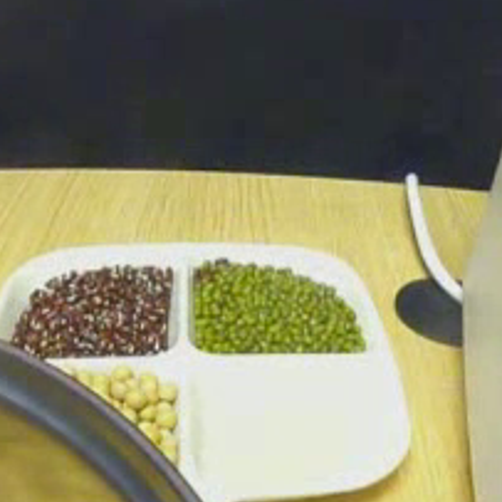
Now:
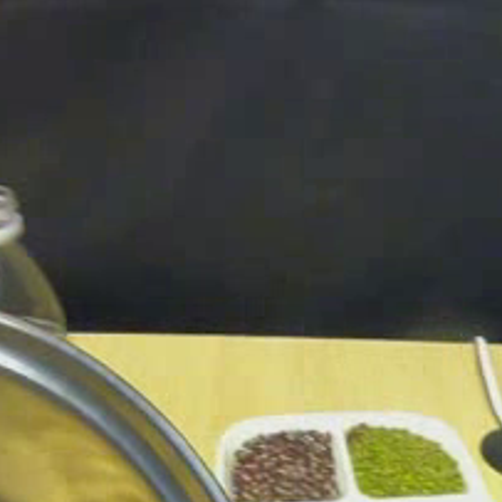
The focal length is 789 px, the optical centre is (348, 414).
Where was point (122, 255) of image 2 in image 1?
out of view
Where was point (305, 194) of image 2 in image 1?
[201, 10]
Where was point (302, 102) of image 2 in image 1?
out of view
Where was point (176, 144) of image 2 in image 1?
out of view
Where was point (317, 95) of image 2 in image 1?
out of view
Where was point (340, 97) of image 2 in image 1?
out of view
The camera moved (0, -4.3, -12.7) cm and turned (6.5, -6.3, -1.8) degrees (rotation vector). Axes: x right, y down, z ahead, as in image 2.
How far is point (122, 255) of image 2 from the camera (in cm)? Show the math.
Match in image 1: out of view, so can't triangulate
Depth by eye: about 61.9 cm
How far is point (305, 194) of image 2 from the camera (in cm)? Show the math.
Match in image 1: (201, 10)
Lens distortion: too large to triangulate
Depth by eye: about 59.3 cm
